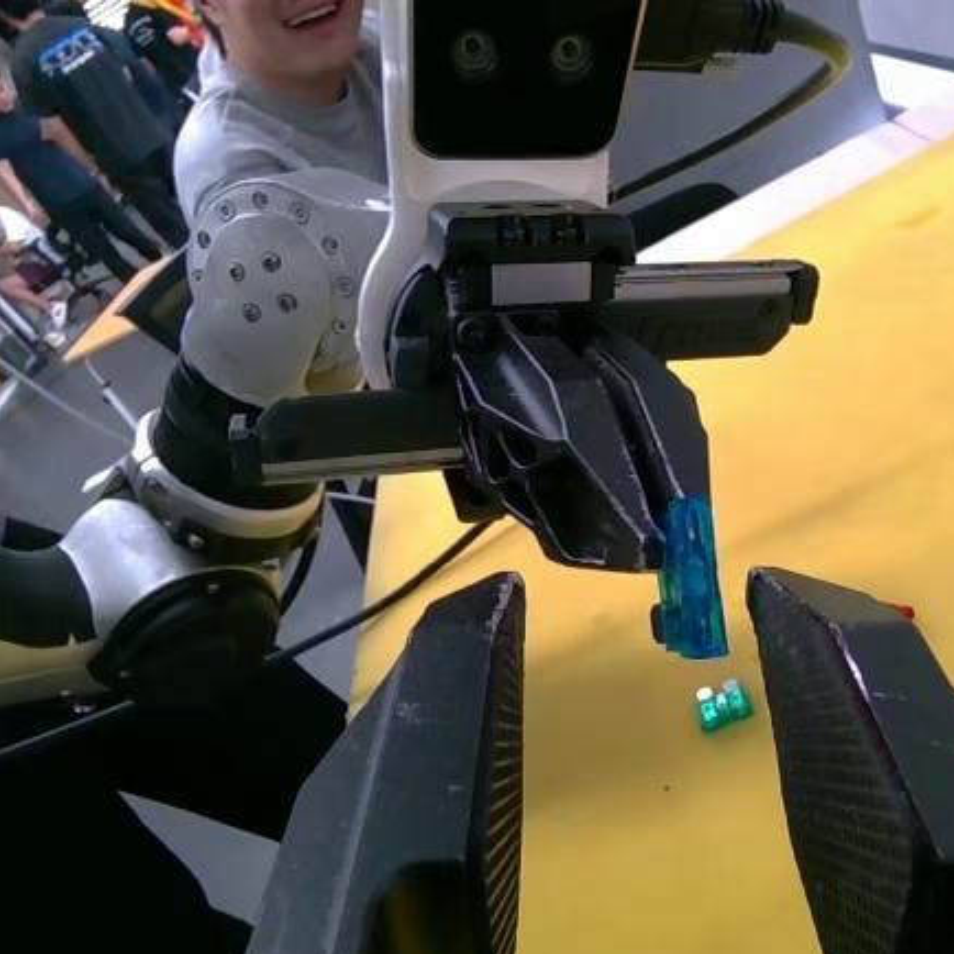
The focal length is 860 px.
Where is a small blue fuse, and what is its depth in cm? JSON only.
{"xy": [689, 577], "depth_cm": 9.4}
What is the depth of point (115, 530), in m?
0.30
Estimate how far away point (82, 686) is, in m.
0.31
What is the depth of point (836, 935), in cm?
7.5
